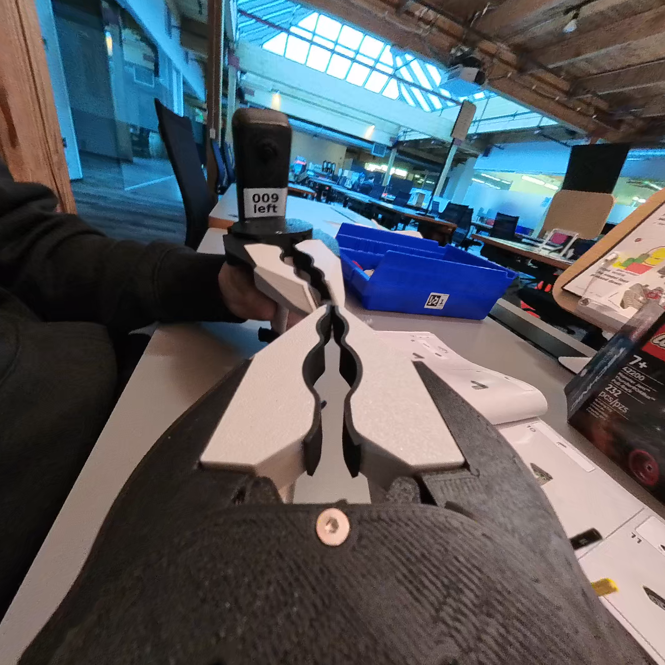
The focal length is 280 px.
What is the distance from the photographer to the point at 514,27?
3.998 meters

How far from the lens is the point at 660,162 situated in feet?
15.881

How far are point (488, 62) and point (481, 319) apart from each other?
6.226 metres

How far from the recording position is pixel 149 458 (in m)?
0.065

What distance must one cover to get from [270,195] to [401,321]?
287 mm

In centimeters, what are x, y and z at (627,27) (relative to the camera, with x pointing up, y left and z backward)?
(379.6, -367.5, -347.3)

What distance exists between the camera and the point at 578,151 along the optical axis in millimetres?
1551

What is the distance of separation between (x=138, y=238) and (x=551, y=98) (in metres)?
7.045

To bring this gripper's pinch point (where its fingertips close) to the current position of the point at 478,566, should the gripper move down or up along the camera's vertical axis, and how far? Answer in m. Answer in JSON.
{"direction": "down", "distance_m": 0.052}

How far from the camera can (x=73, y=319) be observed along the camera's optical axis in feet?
0.946

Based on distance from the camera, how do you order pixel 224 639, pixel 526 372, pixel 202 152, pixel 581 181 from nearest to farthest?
pixel 224 639 < pixel 526 372 < pixel 581 181 < pixel 202 152

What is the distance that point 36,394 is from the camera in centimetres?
17.0

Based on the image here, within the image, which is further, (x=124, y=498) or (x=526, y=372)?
(x=526, y=372)

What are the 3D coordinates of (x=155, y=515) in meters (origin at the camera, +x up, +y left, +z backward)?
(-0.036, 0.035, -0.054)

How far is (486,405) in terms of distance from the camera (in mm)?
256

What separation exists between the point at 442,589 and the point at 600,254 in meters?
0.567

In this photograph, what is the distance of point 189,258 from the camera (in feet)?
0.962

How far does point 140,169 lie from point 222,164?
1965 millimetres

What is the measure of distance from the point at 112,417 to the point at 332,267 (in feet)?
0.600

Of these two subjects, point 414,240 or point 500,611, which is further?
point 414,240

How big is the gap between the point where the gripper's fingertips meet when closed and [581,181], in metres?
2.192

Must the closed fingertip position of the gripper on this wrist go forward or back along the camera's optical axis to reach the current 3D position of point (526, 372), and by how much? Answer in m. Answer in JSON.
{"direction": "forward", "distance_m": 0.247}

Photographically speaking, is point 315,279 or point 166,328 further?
point 166,328

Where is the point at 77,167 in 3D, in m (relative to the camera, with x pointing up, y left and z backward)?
(2.391, 3.696, -4.042)

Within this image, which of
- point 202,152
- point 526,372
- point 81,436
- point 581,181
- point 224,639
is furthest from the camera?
point 202,152

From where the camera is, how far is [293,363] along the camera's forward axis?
0.305 feet

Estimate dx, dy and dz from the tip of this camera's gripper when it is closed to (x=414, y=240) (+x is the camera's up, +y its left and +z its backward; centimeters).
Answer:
(19.7, -18.9, -48.7)
